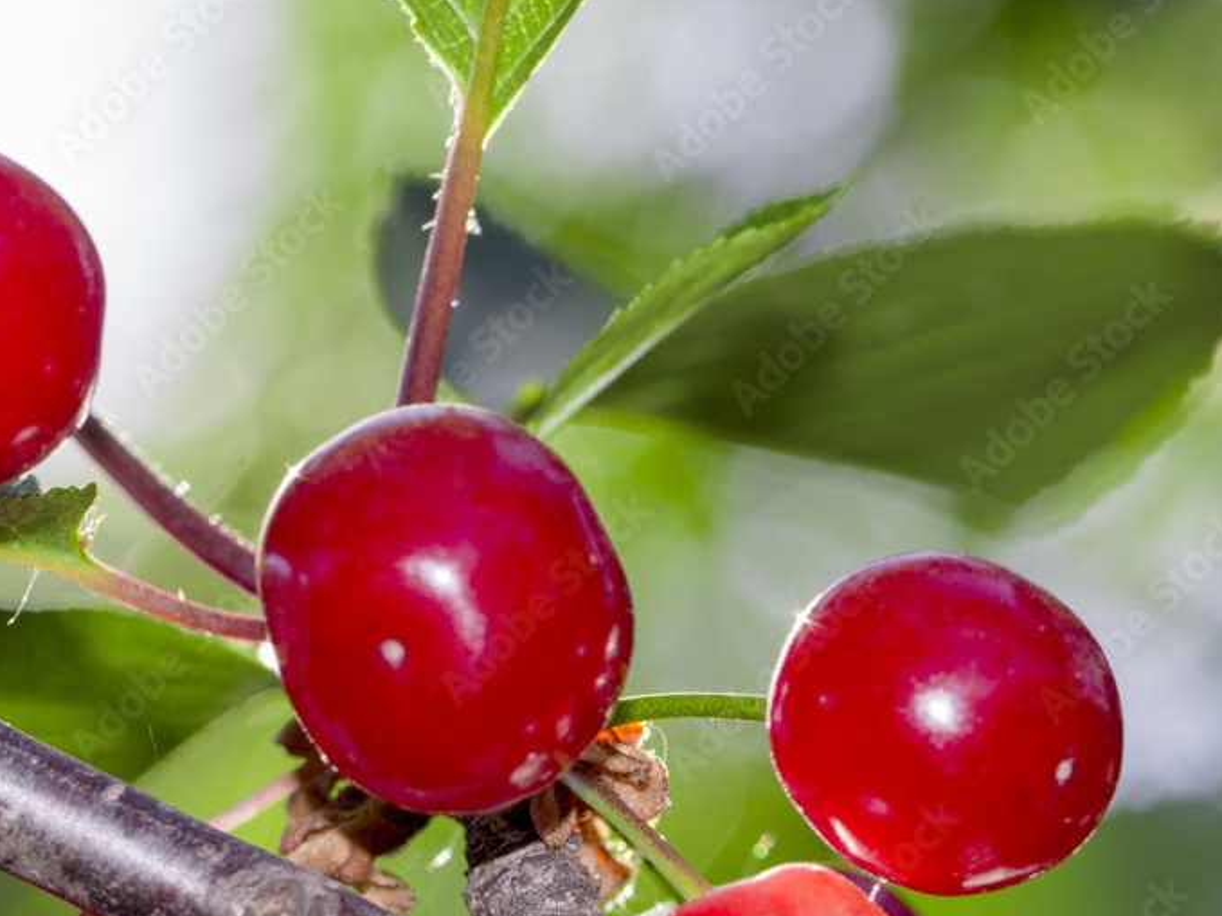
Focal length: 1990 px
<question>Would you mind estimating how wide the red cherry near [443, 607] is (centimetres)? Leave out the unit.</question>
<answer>1.7</answer>
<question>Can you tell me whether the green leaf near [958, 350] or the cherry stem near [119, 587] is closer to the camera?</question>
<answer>cherry stem</answer>
